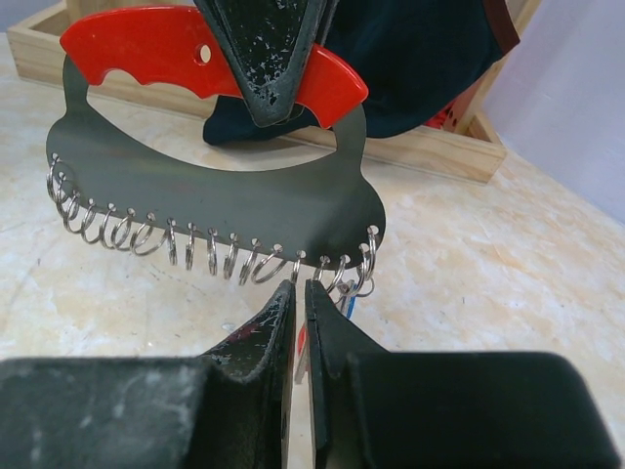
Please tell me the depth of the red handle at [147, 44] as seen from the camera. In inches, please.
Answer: around 5.4 in
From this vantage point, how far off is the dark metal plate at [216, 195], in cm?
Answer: around 15.6 cm
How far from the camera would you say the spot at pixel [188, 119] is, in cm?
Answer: around 43.9 cm
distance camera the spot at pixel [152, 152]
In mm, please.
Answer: around 156 mm
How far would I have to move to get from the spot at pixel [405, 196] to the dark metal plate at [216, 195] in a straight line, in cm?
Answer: around 31.5 cm
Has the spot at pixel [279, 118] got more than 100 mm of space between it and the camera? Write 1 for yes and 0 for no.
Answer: 1
